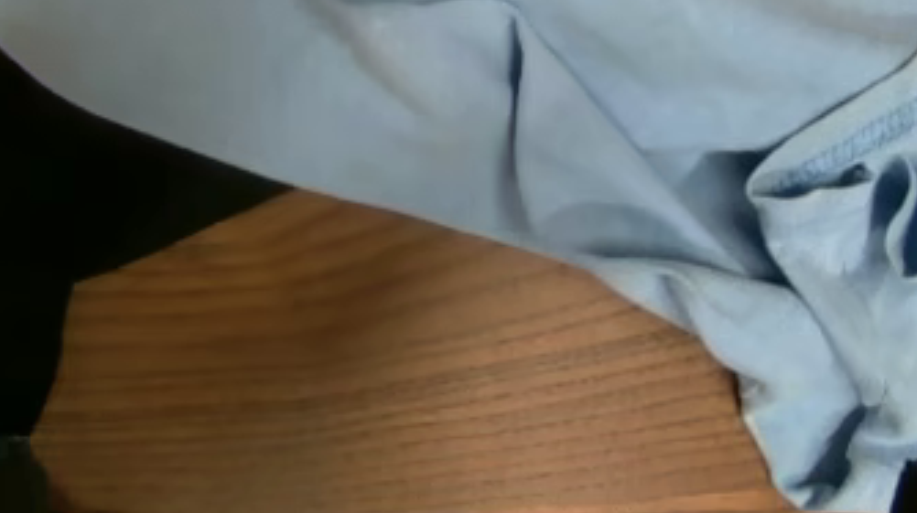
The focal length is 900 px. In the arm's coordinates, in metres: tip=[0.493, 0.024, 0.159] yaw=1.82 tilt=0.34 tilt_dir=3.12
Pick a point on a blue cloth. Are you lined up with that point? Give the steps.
Blue cloth: at (649, 4)
Going straight down, the gripper lands at: (416, 221)
Error right in the image ≈ 0.064 m
Error up in the image ≈ 0.061 m
Image right, in the arm's axes = (cos(yaw), sin(yaw)) = (cos(1.82), sin(1.82)) = (-0.247, 0.969)
Image up, in the arm's axes = (-sin(yaw), cos(yaw)) = (-0.969, -0.247)
Move = error right × image right + error up × image up = 0.064 × (-0.247, 0.969) + 0.061 × (-0.969, -0.247) = (-0.075, 0.047) m
New position = tip + move = (0.493, 0.024) + (-0.075, 0.047) = (0.418, 0.071) m
Length of the move = √((-0.075)² + 0.047²) = 0.089 m
Lined up (within 0.02 m)? 0.089 ≥ 0.02, so no
